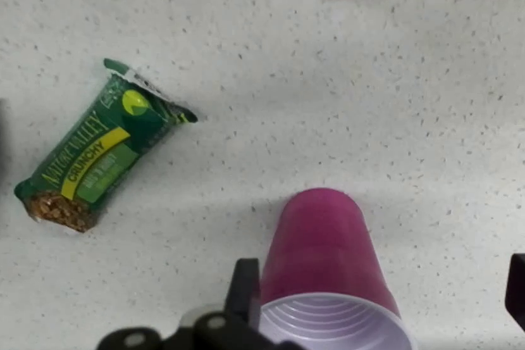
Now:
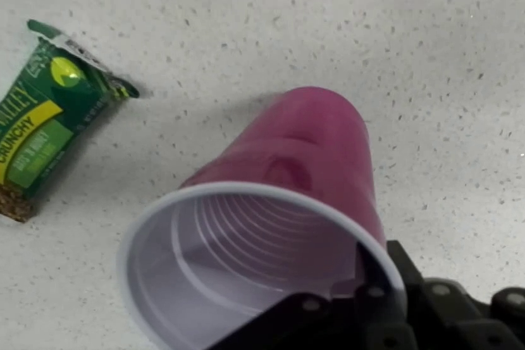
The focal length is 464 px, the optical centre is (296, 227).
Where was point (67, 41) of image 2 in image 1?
[135, 75]
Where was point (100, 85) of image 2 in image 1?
[164, 113]
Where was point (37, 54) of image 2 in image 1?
[111, 87]
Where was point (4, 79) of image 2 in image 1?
[75, 107]
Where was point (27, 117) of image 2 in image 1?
[99, 142]
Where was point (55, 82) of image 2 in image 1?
[125, 111]
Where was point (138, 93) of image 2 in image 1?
[196, 118]
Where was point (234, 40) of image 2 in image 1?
[281, 70]
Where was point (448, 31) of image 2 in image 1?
[472, 60]
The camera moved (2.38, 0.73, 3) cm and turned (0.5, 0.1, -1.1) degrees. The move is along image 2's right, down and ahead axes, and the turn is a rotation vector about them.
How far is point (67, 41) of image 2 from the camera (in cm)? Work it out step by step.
Same point in image 1: (135, 75)
Lens distortion: small
With the camera's turn undone = (135, 75) rotated by (-0.5, -0.1, 1.1) degrees = (137, 76)
Shift in x = 137 − 67 = 70 px
Pixels from centre = 137 − 296 = -159 px
Depth = (focal length × move right − pixels from centre × move ahead) / shift = (464 × 2.38 − (-159) × 3) / 70 = (1104.32 − (-477)) / 70 = 1581.32 / 70 = 22.6 cm
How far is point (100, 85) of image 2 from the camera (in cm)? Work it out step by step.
Same point in image 1: (164, 113)
Lens distortion: small
With the camera's turn undone = (164, 113) rotated by (-0.5, -0.1, 1.1) degrees = (166, 115)
Shift in x = 166 − 100 = 66 px
Pixels from centre = 166 − 296 = -130 px
Depth = (focal length × move right − pixels from centre × move ahead) / shift = (464 × 2.38 − (-130) × 3) / 66 = (1104.32 − (-390)) / 66 = 1494.32 / 66 = 22.6 cm
